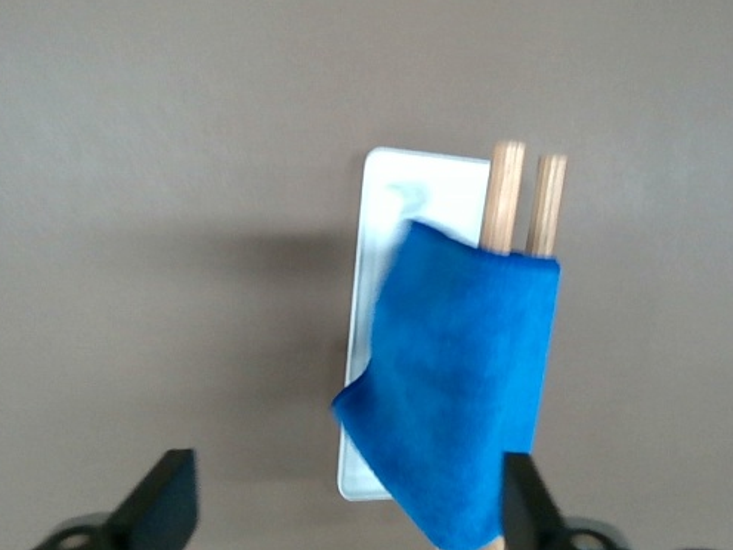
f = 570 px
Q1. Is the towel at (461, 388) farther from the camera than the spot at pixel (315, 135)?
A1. No.

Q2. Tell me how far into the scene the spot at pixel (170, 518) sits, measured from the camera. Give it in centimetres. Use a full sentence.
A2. From the viewpoint of this photo, the spot at pixel (170, 518) is 14cm away.

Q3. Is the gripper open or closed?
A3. The gripper is open, with its two black fingers spread apart.

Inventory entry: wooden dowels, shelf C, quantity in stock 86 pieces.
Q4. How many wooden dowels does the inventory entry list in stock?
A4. The entry lists 86 pieces in stock.

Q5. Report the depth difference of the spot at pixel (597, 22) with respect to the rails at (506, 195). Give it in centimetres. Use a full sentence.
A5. The spot at pixel (597, 22) sits deeper in the scene than the rails at (506, 195), by 15cm.

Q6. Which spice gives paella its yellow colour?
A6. Saffron

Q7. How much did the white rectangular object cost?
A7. I can't tell from the photo what the white rectangular object cost.

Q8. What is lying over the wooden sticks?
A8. A blue cloth is lying over the wooden sticks.

